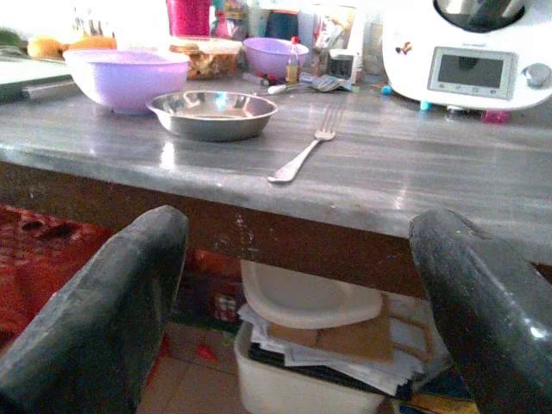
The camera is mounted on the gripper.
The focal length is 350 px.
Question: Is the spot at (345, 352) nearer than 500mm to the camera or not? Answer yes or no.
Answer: no

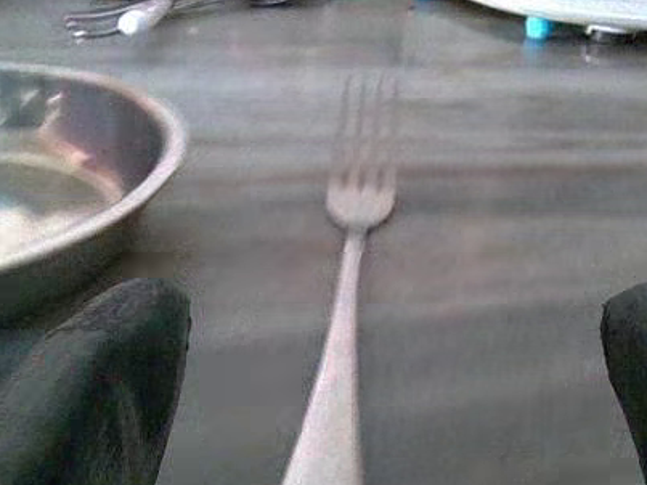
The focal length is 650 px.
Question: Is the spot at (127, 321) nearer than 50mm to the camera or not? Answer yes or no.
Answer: no

